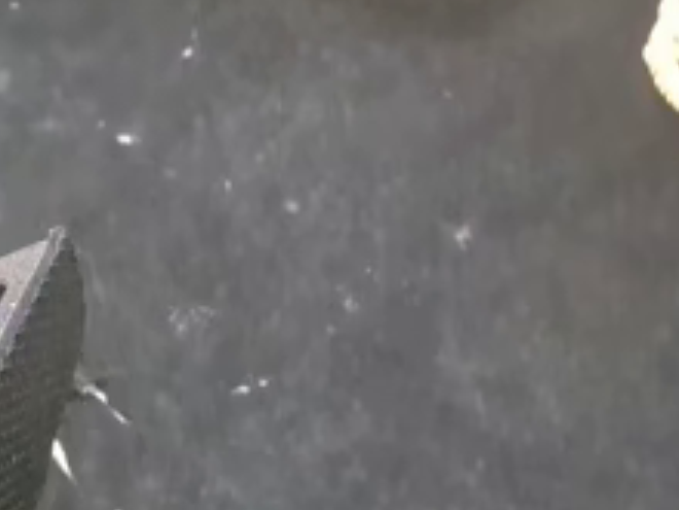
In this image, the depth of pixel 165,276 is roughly 303 millimetres.
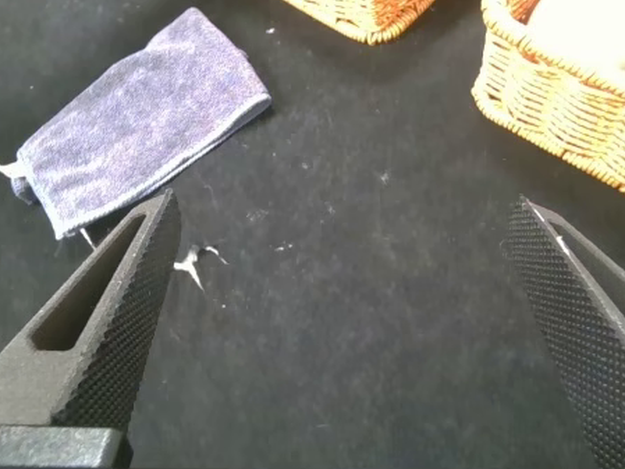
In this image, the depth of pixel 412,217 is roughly 258 millimetres.
